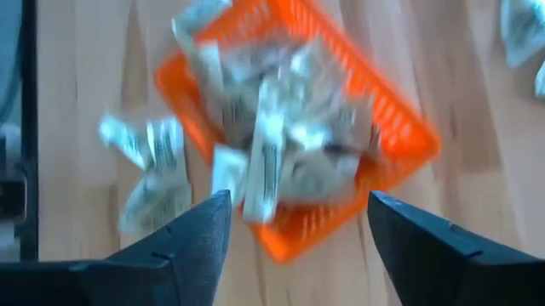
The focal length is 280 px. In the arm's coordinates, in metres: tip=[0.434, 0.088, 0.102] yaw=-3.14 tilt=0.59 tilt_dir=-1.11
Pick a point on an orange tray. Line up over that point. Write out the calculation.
Orange tray: at (303, 224)
Spot straight below the gripper: (324, 200)
Error right in the picture ≈ -0.015 m
Error up in the picture ≈ -0.015 m
Picture right, in the arm's axes = (cos(yaw), sin(yaw)) = (cos(-3.14), sin(-3.14)) = (-1.000, -0.002)
Picture up, in the arm's axes = (-sin(yaw), cos(yaw)) = (0.002, -1.000)
Move = error right × picture right + error up × picture up = -0.015 × (-1.000, -0.002) + (-0.015) × (0.002, -1.000) = (0.015, 0.015) m
Goal = tip + move = (0.434, 0.088) + (0.015, 0.015) = (0.449, 0.103) m
Length of the move = √(0.015² + 0.015²) = 0.021 m
Lined up before the move (within 0.02 m)? 0.021 ≥ 0.02, so no
